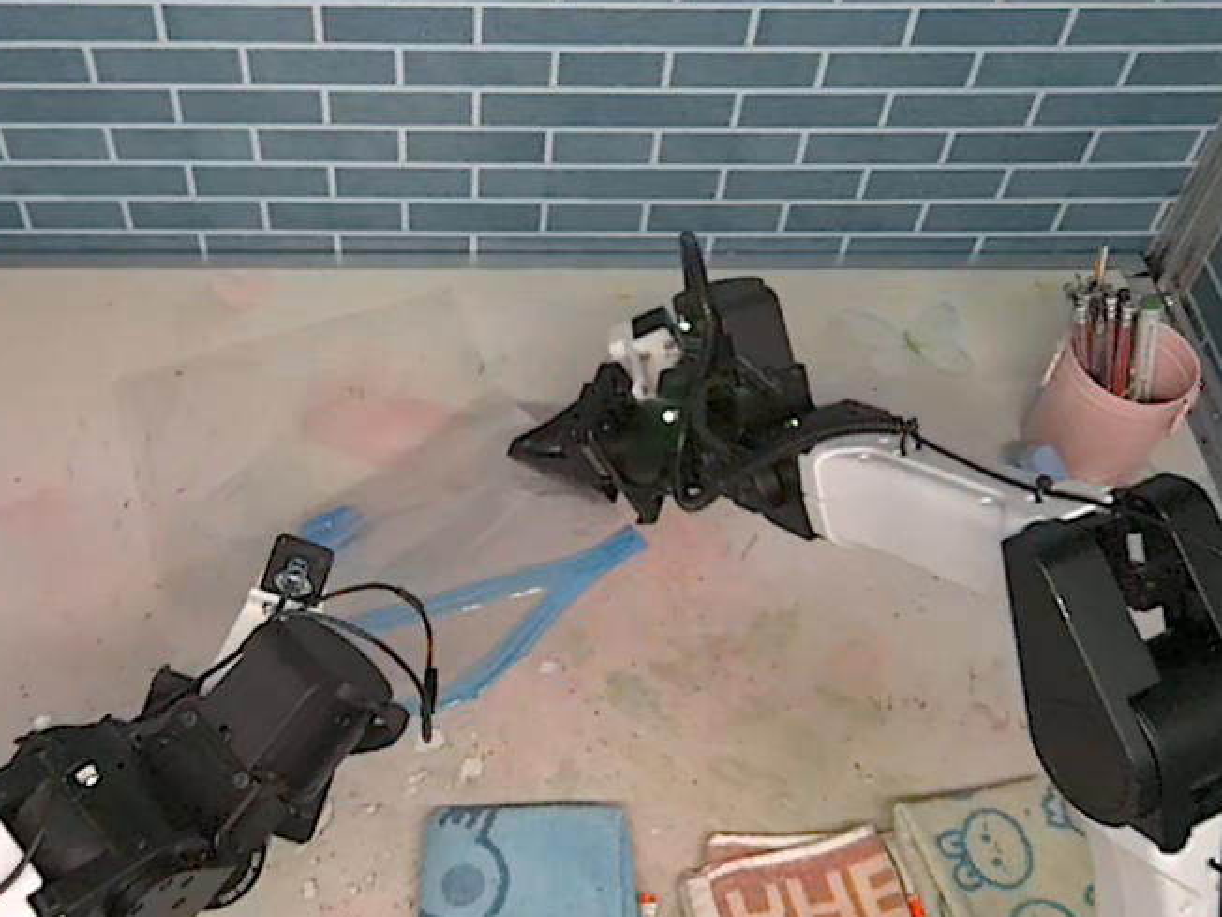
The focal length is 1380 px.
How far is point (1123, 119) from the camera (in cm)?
116.1
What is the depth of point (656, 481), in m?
0.891
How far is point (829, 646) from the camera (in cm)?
99.9
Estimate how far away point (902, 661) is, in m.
1.004
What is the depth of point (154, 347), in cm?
118.7
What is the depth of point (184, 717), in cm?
58.5
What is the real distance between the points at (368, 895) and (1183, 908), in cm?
48.0
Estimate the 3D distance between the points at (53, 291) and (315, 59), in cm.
33.2
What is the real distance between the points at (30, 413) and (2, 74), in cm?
27.5
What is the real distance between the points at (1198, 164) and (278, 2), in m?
0.795
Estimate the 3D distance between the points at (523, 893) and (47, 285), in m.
0.698
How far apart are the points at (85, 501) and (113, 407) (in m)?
0.092
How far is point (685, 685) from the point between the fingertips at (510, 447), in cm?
20.9
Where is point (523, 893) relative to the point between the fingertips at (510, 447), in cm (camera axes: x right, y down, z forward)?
0.4, 27.2, -12.1
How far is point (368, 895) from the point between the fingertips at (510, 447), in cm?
31.3
